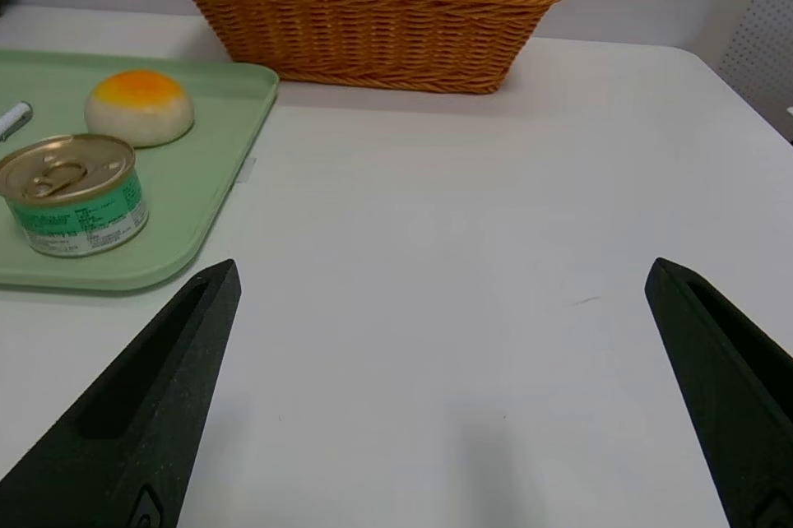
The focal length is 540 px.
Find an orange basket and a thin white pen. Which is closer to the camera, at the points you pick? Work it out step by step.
Orange basket: pixel (436, 46), depth ≈ 40.5 cm
Thin white pen: pixel (16, 118), depth ≈ 35.9 cm
Compare the depths: 35.9 < 40.5
Closer: thin white pen
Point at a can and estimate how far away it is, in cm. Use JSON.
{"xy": [67, 186], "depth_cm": 25.1}
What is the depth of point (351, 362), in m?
0.224
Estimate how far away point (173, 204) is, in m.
0.303
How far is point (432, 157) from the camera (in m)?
0.363
